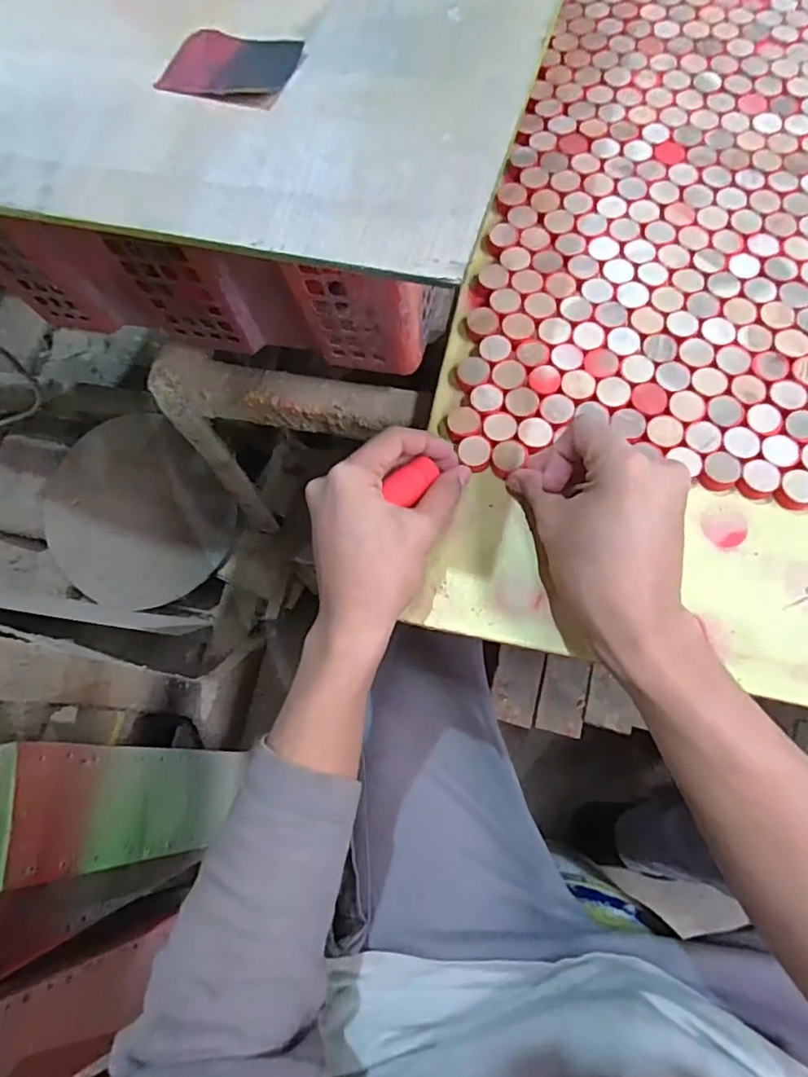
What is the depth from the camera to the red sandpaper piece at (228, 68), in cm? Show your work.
Edge pixels: (171, 59), (293, 74)
Actual span across the line of sight: about 5.7 cm
Apparent span = sqrt((293 - 171)^2 + (74 - 59)^2) = 123 px
Focal length: about 580 px
Depth = focal length * actual span / apparent span = 580 * 5.7 / 123 = 26.9 cm
